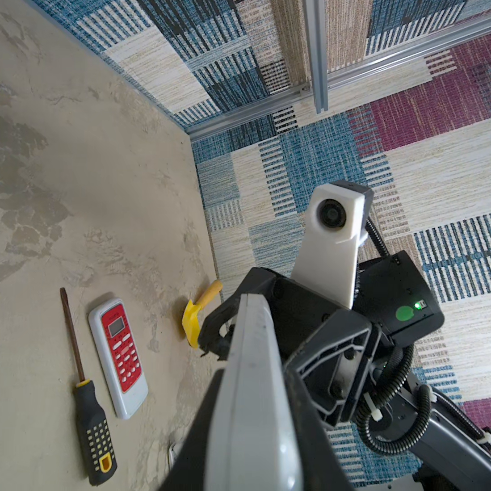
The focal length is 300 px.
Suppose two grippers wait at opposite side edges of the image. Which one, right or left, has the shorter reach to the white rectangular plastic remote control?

left

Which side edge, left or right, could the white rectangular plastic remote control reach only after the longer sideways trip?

right

